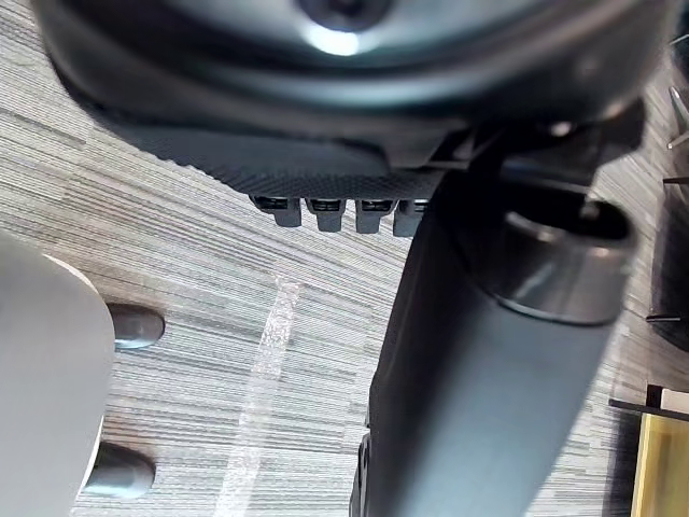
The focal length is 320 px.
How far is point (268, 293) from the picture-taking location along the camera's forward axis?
0.58 meters

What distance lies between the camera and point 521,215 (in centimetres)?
4.2

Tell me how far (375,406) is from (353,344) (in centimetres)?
60.0

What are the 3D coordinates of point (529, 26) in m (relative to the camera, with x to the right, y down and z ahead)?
(0.019, -0.028, 0.036)

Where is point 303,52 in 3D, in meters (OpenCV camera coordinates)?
(-0.007, -0.027, 0.038)

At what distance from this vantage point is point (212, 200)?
544 millimetres

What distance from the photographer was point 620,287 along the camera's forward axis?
0.132 feet

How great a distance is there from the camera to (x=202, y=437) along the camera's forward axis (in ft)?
1.73

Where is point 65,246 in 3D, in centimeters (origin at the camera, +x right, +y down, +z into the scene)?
(-41.7, -4.1, 45.6)

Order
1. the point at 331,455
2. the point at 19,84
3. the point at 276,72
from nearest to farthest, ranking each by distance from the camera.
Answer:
the point at 276,72 → the point at 19,84 → the point at 331,455

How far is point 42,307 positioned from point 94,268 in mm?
428

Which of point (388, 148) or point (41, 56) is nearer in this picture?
point (388, 148)

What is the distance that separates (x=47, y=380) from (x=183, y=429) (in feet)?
1.53

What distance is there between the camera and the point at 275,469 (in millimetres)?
578

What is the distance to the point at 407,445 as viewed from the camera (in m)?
0.05

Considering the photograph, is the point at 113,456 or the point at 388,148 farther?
the point at 113,456

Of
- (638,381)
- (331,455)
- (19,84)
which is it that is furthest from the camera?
(638,381)

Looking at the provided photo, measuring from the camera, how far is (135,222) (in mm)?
494

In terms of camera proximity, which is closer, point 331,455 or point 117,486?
point 117,486

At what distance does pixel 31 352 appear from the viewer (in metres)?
0.12

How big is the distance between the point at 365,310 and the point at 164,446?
1.340ft

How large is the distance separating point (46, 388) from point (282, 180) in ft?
0.46

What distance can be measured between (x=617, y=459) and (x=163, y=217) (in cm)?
154.2
